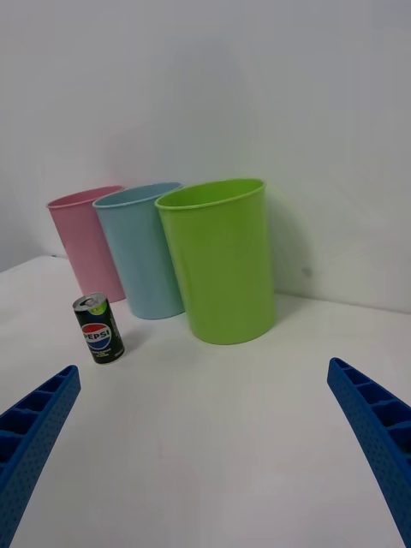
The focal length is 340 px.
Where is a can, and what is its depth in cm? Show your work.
Pixel: (96, 318)
Opposite edges: (87, 296), (112, 361)
Span in pixels = √((112 - 87)² + (361 - 296)²) = 70 px
Real span ≈ 11.1 cm
Distance from the camera = focal length × real span / span in pixels = 340 × 11.1 / 70 = 53.9 cm
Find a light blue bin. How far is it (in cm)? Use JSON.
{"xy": [134, 235], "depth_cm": 55.3}
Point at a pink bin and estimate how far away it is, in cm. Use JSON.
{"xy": [79, 227], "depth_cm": 64.4}
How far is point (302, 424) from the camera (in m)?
0.366
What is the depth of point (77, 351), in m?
0.579
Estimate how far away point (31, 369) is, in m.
0.556
